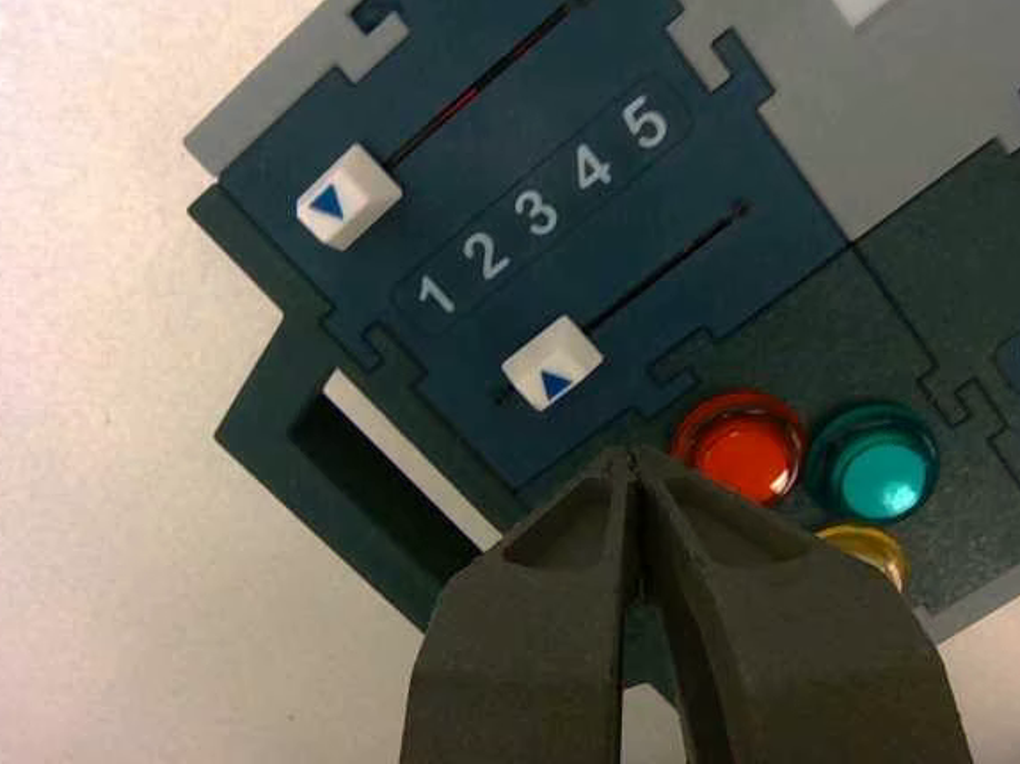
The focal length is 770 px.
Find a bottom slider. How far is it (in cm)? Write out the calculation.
Location: (551, 365)
Opposite edges: (518, 391), (586, 336)
Size in the image = √((586 - 518)² + (391 - 336)²) = 87 px
Real size ≈ 1.9 cm
Depth = focal length × real size / size in the image = 770 × 1.9 / 87 = 16.8 cm
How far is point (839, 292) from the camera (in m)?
0.174
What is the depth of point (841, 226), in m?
0.169
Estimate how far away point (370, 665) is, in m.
0.318
